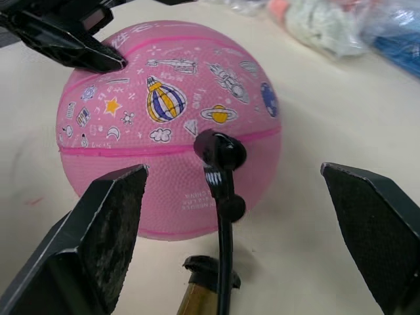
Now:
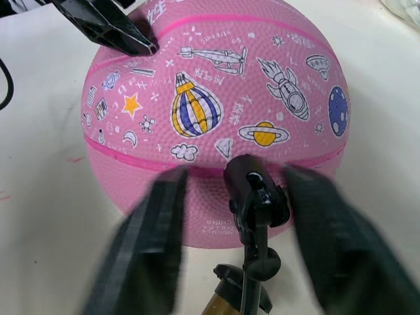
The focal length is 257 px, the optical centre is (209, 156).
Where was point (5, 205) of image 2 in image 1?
out of view
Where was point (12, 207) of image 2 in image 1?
out of view
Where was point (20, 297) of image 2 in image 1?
out of view
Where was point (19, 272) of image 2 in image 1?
out of view
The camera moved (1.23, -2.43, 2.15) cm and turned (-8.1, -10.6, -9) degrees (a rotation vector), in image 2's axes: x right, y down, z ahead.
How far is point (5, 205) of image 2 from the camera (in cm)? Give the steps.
In image 1: out of view, so can't triangulate
Depth by eye ≈ 29.3 cm
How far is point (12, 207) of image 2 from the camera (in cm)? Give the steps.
In image 1: out of view, so can't triangulate
Depth by eye ≈ 29.0 cm
